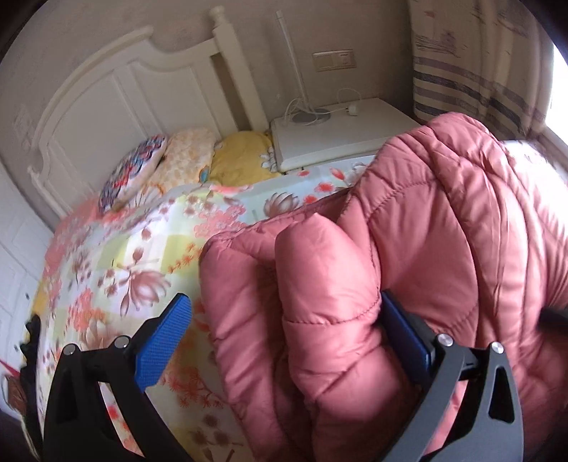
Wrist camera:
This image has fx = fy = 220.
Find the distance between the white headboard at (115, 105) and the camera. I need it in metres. 0.630 m
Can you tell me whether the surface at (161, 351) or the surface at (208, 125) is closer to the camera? the surface at (161, 351)
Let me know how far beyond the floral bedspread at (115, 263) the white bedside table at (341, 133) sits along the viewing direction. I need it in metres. 0.437 m
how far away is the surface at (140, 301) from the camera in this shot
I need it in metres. 0.196 m
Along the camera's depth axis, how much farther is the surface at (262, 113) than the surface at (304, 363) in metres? 0.732 m
